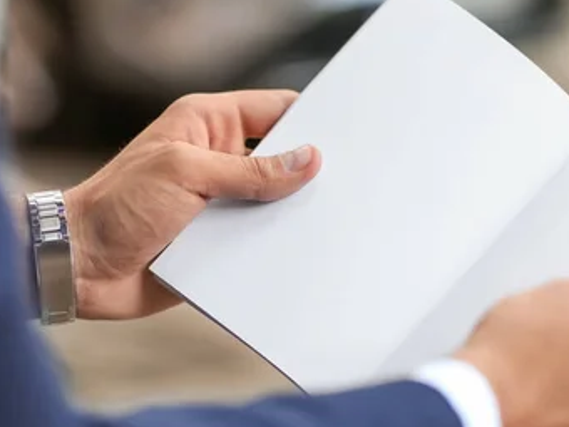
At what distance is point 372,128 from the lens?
1.16 metres

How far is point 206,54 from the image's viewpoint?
3.54 m

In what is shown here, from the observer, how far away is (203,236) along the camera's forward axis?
117cm

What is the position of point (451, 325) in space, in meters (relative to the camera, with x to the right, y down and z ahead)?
(0.12, 0.08, 0.99)

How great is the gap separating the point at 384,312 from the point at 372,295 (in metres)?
0.02

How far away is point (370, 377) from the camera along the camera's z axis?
1014 mm

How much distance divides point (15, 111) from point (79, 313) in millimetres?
2746

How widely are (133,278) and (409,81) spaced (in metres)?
0.32

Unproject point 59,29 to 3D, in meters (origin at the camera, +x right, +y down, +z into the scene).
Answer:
(-0.61, -0.50, 3.87)

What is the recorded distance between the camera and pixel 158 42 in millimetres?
3586

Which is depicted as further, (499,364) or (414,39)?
(414,39)

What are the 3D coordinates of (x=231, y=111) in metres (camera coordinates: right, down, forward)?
(-0.05, -0.09, 1.29)

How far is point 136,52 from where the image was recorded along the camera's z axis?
3649mm

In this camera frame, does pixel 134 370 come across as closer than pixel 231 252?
No

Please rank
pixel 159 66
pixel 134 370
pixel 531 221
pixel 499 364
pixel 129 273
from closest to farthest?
1. pixel 499 364
2. pixel 531 221
3. pixel 129 273
4. pixel 134 370
5. pixel 159 66

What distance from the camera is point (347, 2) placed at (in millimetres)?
3399

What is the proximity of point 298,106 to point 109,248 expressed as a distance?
21 cm

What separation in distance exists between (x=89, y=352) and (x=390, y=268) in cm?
200

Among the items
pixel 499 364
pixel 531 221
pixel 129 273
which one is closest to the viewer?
pixel 499 364

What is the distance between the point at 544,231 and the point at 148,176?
14.5 inches

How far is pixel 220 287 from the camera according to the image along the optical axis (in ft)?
3.67

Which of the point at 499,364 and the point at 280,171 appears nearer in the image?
the point at 499,364

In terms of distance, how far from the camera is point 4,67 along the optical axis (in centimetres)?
367
